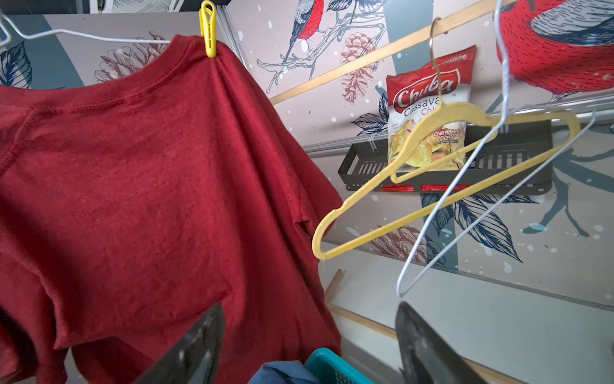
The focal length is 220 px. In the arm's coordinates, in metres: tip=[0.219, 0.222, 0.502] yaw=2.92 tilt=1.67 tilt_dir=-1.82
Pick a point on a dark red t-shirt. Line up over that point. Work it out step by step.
Dark red t-shirt: at (167, 199)
Where the gripper would land: below the image
Offset right in the image ≈ -0.217 m
Offset up in the image ≈ 0.223 m
Image right, in the arm's axes = (cos(yaw), sin(yaw)) = (cos(2.92), sin(2.92)) = (-0.976, 0.220)
Image up, in the arm's axes = (-sin(yaw), cos(yaw)) = (-0.220, -0.976)
Move = offset right × image right + offset up × image up = -0.217 × (-0.976, 0.220) + 0.223 × (-0.220, -0.976) = (0.163, -0.265) m
New position = tip + move = (0.219, 0.222) + (0.163, -0.265) = (0.382, -0.043) m
Distance to move = √(0.163² + (-0.265)²) = 0.311 m
Lined up to begin with (within 0.02 m)? 0.311 ≥ 0.02, so no
